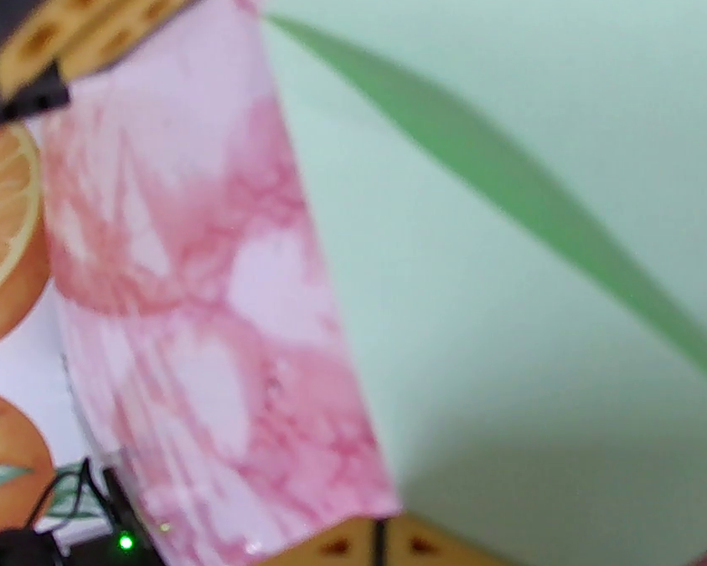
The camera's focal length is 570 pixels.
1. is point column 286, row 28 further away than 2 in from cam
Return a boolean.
True
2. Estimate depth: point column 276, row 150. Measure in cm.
About 10.5 cm
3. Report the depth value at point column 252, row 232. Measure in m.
About 0.119 m
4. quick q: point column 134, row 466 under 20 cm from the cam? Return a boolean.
False
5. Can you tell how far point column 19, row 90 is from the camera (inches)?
About 3.2 in
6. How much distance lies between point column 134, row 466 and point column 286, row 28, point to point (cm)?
About 31.0 cm
